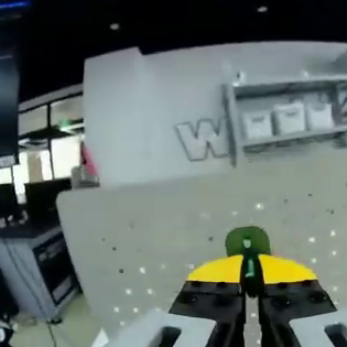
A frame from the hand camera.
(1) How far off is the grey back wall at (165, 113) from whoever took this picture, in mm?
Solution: 2697 mm
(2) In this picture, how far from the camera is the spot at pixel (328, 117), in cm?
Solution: 185.5 cm
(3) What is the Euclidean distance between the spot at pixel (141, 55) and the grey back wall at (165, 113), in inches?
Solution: 31.8 in
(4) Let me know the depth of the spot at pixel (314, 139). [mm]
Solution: 2343 mm
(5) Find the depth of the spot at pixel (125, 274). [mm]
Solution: 235 mm
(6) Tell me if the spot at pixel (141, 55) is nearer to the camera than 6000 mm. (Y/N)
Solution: Y
